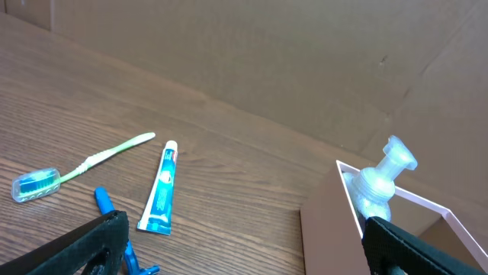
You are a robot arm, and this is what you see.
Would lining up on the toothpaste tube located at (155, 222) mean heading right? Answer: no
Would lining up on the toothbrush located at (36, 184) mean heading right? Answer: no
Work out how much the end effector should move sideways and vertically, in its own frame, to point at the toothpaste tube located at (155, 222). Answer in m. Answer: left: 0.093 metres and down: 0.122 metres
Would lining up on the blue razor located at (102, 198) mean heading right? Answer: no
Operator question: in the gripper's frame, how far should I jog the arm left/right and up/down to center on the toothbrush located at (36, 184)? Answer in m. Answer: left: 0.199 metres and down: 0.071 metres
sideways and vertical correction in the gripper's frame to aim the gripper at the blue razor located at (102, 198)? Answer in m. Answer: left: 0.146 metres and down: 0.095 metres
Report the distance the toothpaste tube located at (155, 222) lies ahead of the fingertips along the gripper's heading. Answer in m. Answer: around 0.123 metres
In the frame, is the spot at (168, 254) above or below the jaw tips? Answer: below
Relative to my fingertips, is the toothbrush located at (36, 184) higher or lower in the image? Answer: higher
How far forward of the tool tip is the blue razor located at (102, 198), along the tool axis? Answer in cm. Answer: around 13.0 centimetres
